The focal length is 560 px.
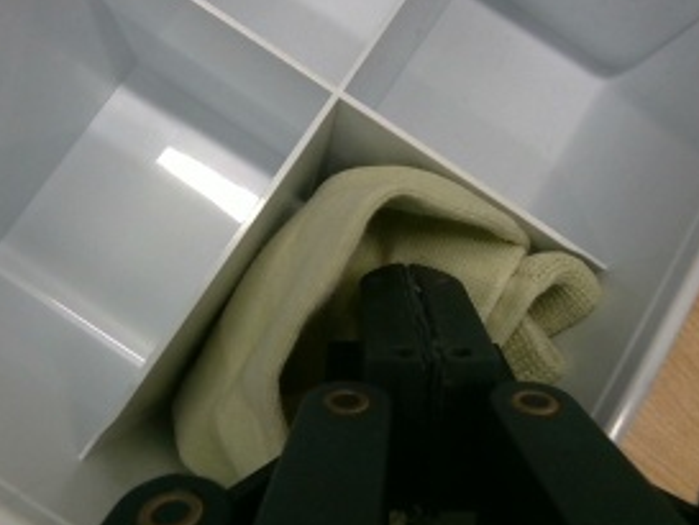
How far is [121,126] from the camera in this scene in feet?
0.50

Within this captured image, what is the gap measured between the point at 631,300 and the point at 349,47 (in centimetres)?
10.9

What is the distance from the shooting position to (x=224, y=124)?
0.499 feet

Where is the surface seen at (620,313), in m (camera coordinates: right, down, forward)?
(0.045, 0.008, 0.090)

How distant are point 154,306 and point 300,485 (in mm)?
103

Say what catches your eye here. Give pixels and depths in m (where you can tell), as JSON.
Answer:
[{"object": "tray", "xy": [200, 303], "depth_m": 0.092}, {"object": "pale yellowish cloth", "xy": [277, 354]}]

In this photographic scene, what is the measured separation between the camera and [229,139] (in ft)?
0.50

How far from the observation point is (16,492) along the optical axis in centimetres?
7.0

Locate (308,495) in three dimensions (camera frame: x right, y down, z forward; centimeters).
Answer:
(-0.4, 2.2, 5.3)

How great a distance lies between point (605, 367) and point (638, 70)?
0.10 m

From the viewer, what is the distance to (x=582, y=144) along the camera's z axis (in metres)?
0.16

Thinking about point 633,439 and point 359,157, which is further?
point 633,439

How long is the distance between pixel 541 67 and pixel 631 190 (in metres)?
0.07

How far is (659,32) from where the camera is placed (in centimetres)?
14.3

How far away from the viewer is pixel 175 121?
0.15 meters

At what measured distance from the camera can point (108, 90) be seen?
15.0 cm

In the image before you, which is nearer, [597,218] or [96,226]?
[597,218]

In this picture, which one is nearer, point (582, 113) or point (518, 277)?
point (518, 277)
